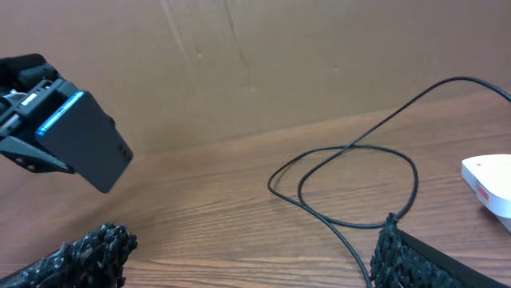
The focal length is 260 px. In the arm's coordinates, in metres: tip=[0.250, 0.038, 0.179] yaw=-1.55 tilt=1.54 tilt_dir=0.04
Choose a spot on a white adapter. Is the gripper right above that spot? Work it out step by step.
White adapter: at (480, 164)
Where the gripper would land: below the image
Error right in the image ≈ 0.236 m
Error up in the image ≈ 0.200 m
Image right, in the arm's axes = (cos(yaw), sin(yaw)) = (cos(-1.55), sin(-1.55)) = (0.021, -1.000)
Image up, in the arm's axes = (-sin(yaw), cos(yaw)) = (1.000, 0.021)
Move = error right × image right + error up × image up = 0.236 × (0.021, -1.000) + 0.200 × (1.000, 0.021) = (0.205, -0.232) m
Target = tip + move = (0.250, 0.038) + (0.205, -0.232) = (0.455, -0.194) m
Length of the move = √(0.205² + (-0.232)²) = 0.310 m
Lined up (within 0.02 m)? 0.310 ≥ 0.02, so no
